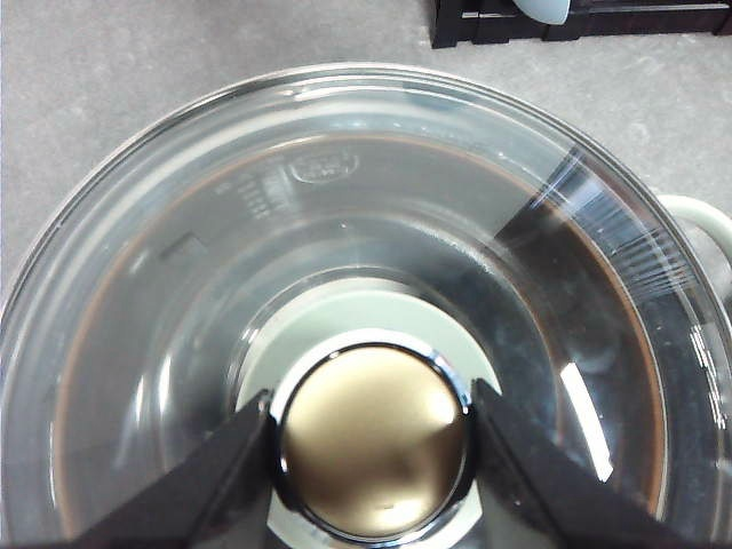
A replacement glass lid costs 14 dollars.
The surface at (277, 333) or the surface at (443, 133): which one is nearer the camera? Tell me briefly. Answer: Looks like the surface at (277, 333).
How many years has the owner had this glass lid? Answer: I can't tell from the photo how long anyone has owned it.
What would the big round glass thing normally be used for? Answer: Covering a pot or pan
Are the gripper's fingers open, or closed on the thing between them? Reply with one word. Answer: Closed
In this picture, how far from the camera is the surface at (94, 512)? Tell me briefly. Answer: The camera is 17.3 cm from the surface at (94, 512).
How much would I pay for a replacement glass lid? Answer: 14 dollars
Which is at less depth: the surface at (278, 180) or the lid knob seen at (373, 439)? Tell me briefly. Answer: Looks like the lid knob seen at (373, 439).
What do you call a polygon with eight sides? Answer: An octagon
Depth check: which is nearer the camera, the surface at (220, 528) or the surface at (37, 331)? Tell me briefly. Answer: The closer one is the surface at (220, 528).
